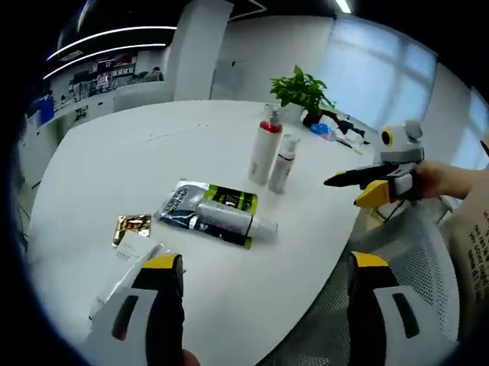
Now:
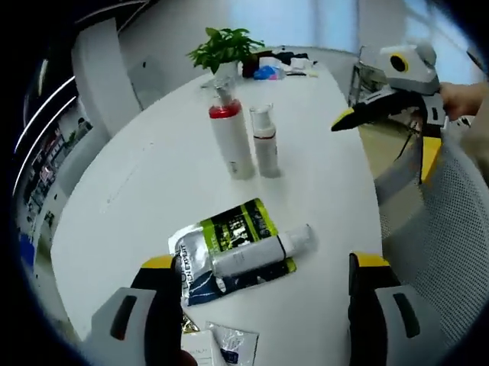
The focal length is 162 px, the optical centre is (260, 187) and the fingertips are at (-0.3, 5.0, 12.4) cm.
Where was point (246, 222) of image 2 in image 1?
[238, 203]
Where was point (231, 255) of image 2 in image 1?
[215, 205]
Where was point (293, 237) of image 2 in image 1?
[262, 223]
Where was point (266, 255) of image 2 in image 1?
[237, 218]
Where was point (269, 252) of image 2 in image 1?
[240, 218]
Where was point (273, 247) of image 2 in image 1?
[245, 218]
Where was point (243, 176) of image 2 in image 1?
[256, 180]
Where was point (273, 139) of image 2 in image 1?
[290, 162]
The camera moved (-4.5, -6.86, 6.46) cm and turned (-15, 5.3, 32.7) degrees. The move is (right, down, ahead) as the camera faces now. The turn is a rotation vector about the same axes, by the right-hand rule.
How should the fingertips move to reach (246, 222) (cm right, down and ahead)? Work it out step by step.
Match in image 1: (238, 203)
Lens distortion: small
Without the rotation = (238, 203) rotated by (15, -5.3, -32.7) degrees = (224, 176)
Shift in y = 176 − 222 = -46 px
Pixels from centre = 176 − 187 = -11 px
Depth = (focal length × move down − pixels from centre × move ahead) / shift = (162 × (-6.86) − (-11) × 6.46) / (-46) = (-1111.32 − (-71.06)) / (-46) = -1040.26 / (-46) = 22.6 cm
Right of the camera = (x − centre x) × depth / focal length = (246 − 260) × 22.6 / 162 = -2.0 cm
Down from the camera = (y − centre y) × depth / focal length = (222 − 187) × 22.6 / 162 = 4.9 cm
From the fingertips = (right, down, depth) − fingertips = (-2.0, 4.9, 22.6) − (-0.3, 5.0, 12.4) = (-1.7, -0.1, 10.2) cm
Between the fingers? no
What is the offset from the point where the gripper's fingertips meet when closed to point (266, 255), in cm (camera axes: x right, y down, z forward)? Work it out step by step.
Match in image 1: (237, 218)
Lens distortion: small
Without the rotation = (237, 218) rotated by (15, -5.3, -32.7) degrees = (232, 189)
Shift in y = 189 − 255 = -66 px
Pixels from centre = 189 − 187 = 2 px
Depth = (focal length × move down − pixels from centre × move ahead) / shift = (162 × (-6.86) − 2 × 6.46) / (-66) = (-1111.32 − 12.92) / (-66) = -1124.24 / (-66) = 17.0 cm
Right of the camera ≈ 0.7 cm
Down from the camera ≈ 7.6 cm
From the fingertips = (right, down, depth) − fingertips = (0.7, 7.6, 17.0) − (-0.3, 5.0, 12.4) = (1.0, 2.6, 4.6) cm
Between the fingers? no
